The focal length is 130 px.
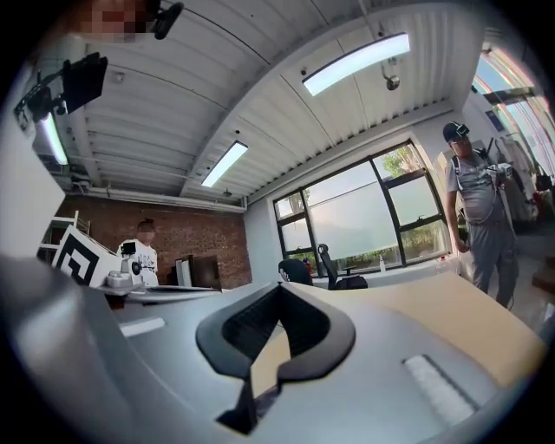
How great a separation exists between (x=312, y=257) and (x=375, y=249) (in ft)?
4.36

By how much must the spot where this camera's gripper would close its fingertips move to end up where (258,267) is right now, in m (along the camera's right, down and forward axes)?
(-0.626, 1.290, 3.413)

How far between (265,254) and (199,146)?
2.80m

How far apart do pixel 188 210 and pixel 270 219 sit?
6.890 ft

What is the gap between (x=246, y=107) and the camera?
50.51 inches

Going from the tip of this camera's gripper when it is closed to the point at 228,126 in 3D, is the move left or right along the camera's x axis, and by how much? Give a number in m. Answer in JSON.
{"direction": "left", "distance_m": 0.619}

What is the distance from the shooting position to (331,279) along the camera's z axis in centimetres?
178.5

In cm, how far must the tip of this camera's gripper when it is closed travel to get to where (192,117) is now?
200.4

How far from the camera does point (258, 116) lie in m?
1.45

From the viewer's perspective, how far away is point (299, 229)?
313.5cm

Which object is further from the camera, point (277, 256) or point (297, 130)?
point (277, 256)

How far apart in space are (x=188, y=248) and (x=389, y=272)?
4035 mm

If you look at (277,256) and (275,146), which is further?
(277,256)

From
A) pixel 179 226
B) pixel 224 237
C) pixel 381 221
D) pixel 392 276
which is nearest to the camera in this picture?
pixel 392 276

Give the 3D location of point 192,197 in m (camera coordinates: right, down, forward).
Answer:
(-2.307, -0.590, 3.003)

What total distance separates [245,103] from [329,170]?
80.24 inches

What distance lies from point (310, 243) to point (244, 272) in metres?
2.09

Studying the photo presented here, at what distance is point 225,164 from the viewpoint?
1.74 m

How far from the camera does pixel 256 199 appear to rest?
357.9 cm

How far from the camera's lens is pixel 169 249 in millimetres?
2269

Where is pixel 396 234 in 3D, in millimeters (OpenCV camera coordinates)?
(2000, 256, 1825)

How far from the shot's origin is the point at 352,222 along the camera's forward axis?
7.856ft

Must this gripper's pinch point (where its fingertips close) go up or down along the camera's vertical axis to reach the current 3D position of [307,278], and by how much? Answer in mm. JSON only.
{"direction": "down", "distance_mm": 885}

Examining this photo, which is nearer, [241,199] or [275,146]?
[275,146]

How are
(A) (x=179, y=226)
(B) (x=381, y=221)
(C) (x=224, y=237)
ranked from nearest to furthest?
1. (B) (x=381, y=221)
2. (A) (x=179, y=226)
3. (C) (x=224, y=237)

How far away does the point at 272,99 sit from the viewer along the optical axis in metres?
1.24

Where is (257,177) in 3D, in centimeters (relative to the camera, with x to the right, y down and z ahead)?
(-54.4, -99.0, 292.6)
